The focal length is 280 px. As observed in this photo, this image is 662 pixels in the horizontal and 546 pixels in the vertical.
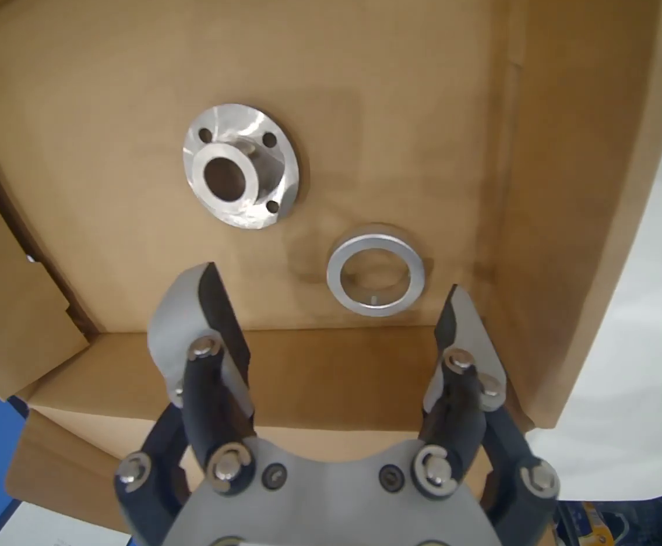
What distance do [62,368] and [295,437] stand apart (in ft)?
0.57

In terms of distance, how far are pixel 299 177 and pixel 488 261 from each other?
102 millimetres

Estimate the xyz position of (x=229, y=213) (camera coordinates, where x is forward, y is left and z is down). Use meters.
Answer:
(0.133, 0.049, -0.029)

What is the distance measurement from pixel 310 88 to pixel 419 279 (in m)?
0.10

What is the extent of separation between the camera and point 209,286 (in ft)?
0.35

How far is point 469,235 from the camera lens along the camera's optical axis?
13.8 centimetres

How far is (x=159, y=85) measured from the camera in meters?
0.11

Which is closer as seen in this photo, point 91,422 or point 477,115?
point 477,115

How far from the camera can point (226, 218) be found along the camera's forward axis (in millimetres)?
137

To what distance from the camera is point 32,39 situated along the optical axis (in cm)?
10.6

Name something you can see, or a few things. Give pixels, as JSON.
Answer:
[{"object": "flat metal ring", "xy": [374, 277]}]

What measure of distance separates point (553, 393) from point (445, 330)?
48mm

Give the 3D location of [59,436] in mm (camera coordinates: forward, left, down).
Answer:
(168, 189, 113)

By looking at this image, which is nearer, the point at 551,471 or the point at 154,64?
the point at 551,471

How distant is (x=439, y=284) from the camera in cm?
15.4

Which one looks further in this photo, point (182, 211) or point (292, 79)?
point (182, 211)

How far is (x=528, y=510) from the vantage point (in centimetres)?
6.1

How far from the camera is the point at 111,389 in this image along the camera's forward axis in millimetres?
156
